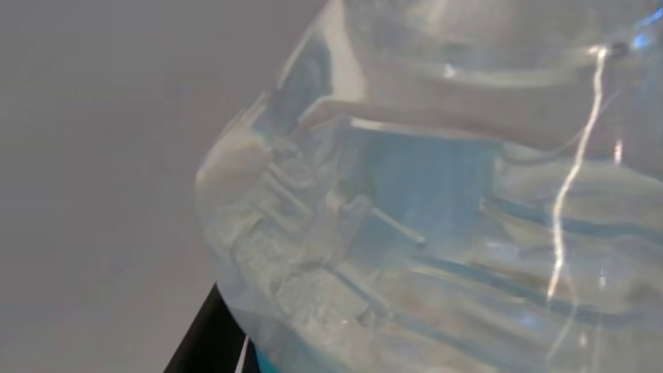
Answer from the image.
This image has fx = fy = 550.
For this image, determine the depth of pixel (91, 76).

The camera is 23.0 cm from pixel (91, 76).

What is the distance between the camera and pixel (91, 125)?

Its depth is about 24.1 cm.

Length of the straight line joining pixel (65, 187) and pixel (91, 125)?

I get 3.1 cm.

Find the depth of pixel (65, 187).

It's about 25.0 cm away.

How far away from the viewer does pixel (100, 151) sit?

I'd say 24.9 cm.

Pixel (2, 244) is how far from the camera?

It's roughly 24.8 cm from the lens.

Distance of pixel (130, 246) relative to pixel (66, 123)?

Best guess: 7.2 cm.

